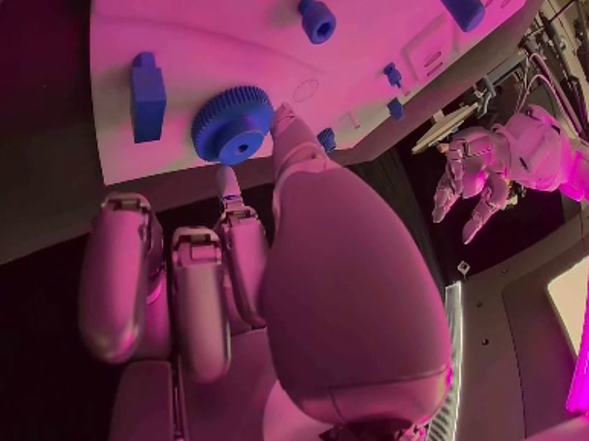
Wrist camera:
Compared with the gear, the blue block at pixel (148, 96) is, in distance from the camera, closer.
For horizontal centring in the image, the blue block at pixel (148, 96) has to move to the right.
